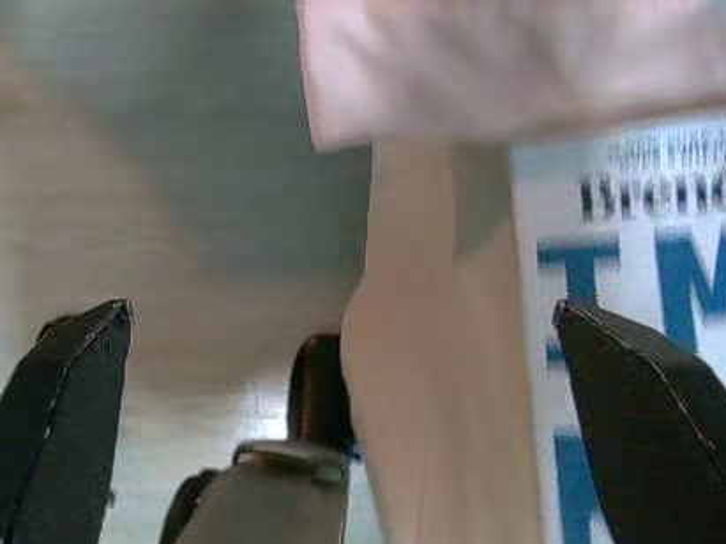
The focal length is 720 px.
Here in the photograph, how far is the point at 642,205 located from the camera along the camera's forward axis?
8.13 inches

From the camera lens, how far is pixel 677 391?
0.287 ft

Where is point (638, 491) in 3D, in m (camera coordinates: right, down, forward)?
(0.034, 0.027, 0.095)

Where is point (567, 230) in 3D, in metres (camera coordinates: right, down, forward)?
(0.057, -0.012, 0.208)

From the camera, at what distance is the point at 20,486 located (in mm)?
70

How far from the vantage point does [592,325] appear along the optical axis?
0.352ft

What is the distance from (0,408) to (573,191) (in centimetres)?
16.8

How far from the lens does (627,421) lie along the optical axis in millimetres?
97

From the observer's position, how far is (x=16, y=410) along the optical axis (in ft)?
0.253

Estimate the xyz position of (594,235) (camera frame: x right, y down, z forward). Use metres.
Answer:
(0.064, -0.010, 0.207)

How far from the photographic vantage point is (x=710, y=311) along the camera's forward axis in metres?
0.207

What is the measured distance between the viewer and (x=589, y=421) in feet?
0.355

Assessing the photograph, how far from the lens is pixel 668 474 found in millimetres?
88
